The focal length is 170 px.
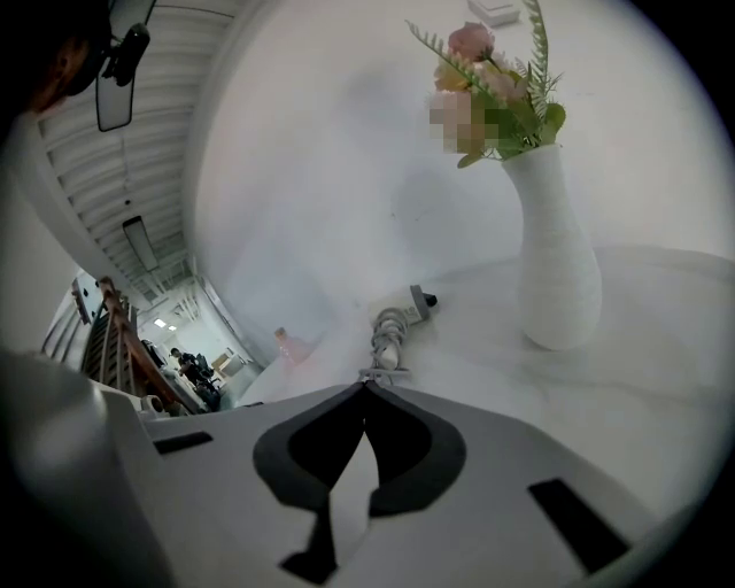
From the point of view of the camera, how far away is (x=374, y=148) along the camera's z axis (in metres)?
0.363

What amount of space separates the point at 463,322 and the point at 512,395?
0.148 metres

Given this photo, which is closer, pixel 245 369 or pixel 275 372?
pixel 275 372

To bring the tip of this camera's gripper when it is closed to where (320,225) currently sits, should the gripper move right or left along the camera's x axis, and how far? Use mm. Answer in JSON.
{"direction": "left", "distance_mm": 150}

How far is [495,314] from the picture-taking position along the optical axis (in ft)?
0.767

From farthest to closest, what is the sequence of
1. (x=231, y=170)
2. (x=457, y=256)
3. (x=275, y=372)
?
(x=231, y=170)
(x=275, y=372)
(x=457, y=256)

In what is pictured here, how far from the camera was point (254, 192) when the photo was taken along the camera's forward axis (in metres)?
0.643

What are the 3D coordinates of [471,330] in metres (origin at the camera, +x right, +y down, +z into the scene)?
(0.161, 0.050, 0.238)

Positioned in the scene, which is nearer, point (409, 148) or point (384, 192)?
point (409, 148)

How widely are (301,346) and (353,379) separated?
0.231 m

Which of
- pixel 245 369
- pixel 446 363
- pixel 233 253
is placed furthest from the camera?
pixel 245 369

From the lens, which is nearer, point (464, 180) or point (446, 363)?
point (446, 363)

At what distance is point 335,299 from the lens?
0.734m

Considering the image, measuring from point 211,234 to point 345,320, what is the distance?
4.884 feet

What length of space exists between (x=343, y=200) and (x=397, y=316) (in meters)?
0.396

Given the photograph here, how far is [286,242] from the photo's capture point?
27.76 inches

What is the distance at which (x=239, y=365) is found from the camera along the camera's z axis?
3.618 meters

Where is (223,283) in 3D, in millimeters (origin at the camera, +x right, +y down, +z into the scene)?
(-1510, -153, 1536)

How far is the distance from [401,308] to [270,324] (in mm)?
1339

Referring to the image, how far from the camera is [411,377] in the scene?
0.225 m

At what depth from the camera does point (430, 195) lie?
369 millimetres

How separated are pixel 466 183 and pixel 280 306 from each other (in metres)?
1.108

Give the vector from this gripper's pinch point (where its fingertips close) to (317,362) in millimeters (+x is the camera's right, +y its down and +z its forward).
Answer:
(-109, 104, 291)

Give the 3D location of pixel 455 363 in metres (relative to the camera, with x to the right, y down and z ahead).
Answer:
(0.118, 0.087, 0.205)

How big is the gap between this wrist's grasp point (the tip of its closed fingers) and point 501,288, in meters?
0.314

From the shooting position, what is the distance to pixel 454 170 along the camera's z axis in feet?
1.025

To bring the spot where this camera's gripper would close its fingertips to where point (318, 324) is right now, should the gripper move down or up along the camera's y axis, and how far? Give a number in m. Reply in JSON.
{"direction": "down", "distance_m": 0.094}
